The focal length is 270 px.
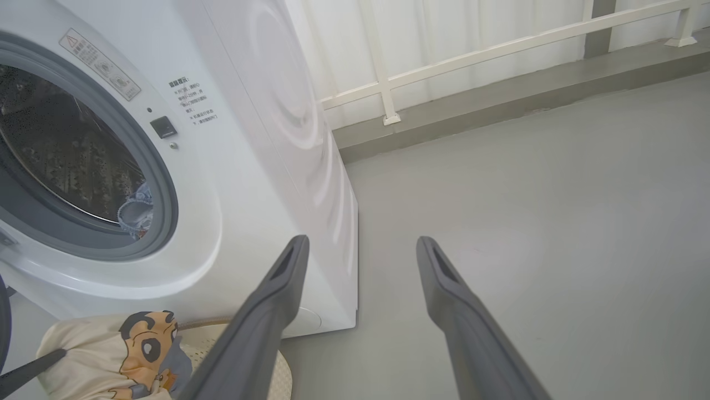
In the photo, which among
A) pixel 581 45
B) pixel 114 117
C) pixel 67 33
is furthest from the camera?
pixel 581 45

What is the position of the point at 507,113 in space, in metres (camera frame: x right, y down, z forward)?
(0.595, -0.419, 1.033)

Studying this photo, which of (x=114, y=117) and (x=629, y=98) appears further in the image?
(x=629, y=98)

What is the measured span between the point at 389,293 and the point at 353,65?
93.8 centimetres

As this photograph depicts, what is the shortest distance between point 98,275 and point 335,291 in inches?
16.92

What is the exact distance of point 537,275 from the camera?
53.1 centimetres

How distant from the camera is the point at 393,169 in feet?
3.38

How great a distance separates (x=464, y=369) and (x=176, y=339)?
515 millimetres

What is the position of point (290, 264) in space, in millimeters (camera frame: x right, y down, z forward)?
(-21, 14, 91)

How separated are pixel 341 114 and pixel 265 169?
1.02 m

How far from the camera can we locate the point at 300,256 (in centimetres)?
9.7

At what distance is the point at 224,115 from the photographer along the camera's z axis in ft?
0.94

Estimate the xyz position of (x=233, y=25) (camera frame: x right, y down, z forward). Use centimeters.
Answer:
(-14.1, -23.1, 31.4)

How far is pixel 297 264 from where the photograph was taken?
9.3 centimetres

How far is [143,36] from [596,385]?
2.265ft

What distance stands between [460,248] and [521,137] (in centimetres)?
56.1

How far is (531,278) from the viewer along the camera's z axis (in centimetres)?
53.0

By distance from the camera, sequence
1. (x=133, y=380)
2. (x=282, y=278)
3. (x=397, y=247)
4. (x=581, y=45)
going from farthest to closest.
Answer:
(x=581, y=45), (x=397, y=247), (x=133, y=380), (x=282, y=278)

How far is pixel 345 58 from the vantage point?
1082mm

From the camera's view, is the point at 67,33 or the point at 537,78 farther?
the point at 537,78

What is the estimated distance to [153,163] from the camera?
13.35 inches

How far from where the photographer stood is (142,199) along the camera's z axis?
0.47 meters
